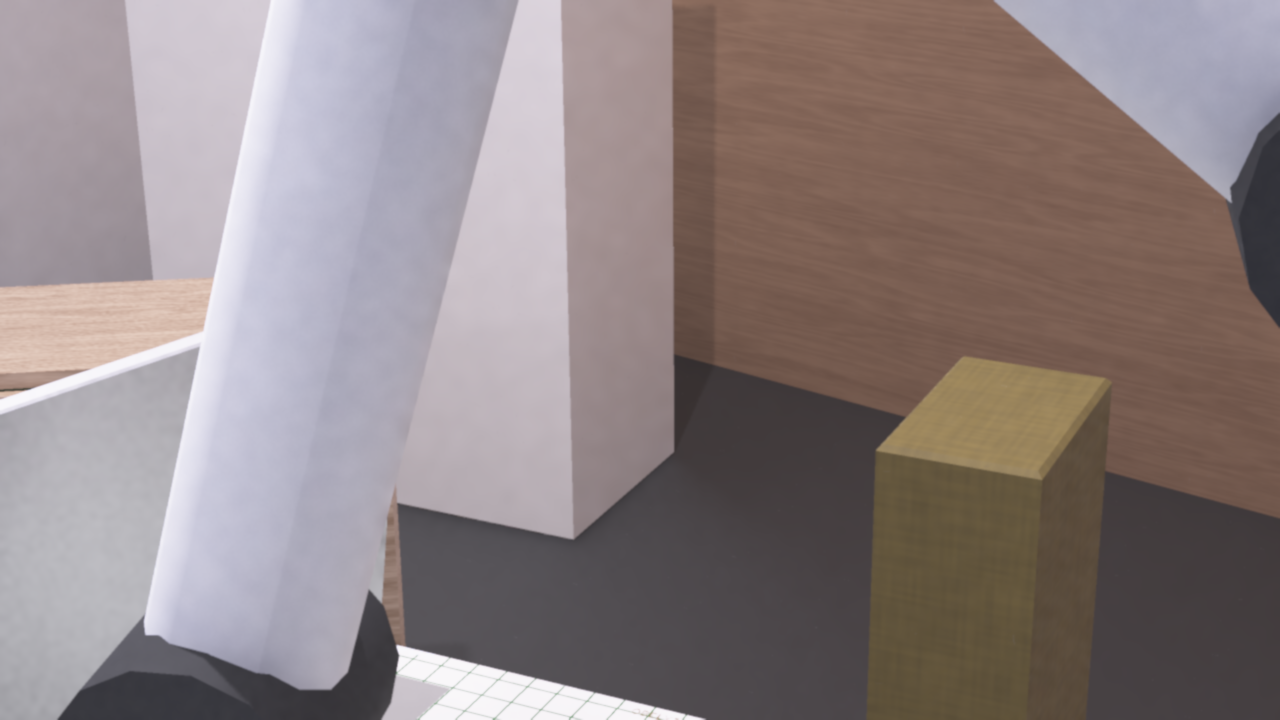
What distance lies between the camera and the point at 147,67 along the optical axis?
2.905 metres

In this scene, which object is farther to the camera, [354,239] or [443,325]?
[443,325]

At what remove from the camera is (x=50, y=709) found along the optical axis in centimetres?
78.3

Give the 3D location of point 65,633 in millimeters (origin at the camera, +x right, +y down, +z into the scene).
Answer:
(-215, 102, 774)

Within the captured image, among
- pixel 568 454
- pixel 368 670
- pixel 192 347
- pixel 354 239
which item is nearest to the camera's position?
pixel 354 239

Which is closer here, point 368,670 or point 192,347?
point 368,670

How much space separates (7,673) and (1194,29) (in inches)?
19.27

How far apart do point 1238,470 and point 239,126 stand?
1484 millimetres

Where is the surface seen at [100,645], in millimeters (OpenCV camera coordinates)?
(-206, 109, 790)

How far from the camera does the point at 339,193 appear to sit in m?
0.545

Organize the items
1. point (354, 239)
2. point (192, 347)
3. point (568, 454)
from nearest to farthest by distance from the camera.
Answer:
1. point (354, 239)
2. point (192, 347)
3. point (568, 454)

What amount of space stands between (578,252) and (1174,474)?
94.3 cm

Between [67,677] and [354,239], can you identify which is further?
[67,677]

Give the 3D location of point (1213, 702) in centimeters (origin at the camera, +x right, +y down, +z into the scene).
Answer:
(67.7, 40.5, 243.9)

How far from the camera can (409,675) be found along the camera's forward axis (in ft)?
3.236

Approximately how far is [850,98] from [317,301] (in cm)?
264.9

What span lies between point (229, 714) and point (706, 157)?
2.803 meters

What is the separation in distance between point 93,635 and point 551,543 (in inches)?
81.58

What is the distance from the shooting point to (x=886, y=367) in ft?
10.671

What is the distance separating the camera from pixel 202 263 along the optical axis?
9.778 ft

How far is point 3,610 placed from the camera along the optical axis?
2.446ft

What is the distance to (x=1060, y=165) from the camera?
295.6cm

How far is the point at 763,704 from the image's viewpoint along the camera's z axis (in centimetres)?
244.5
